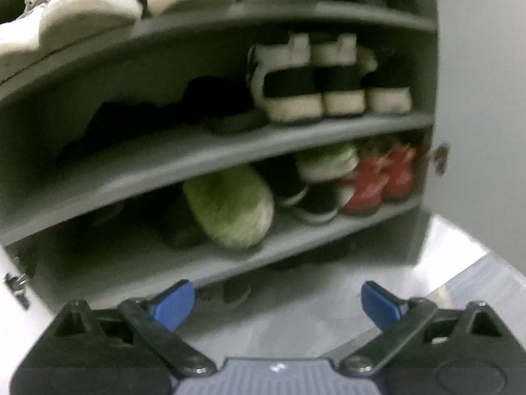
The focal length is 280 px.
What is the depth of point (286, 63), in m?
0.338
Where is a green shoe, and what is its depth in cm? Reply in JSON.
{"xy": [231, 203], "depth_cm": 39.3}
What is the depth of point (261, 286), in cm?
62.5
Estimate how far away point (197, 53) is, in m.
0.492
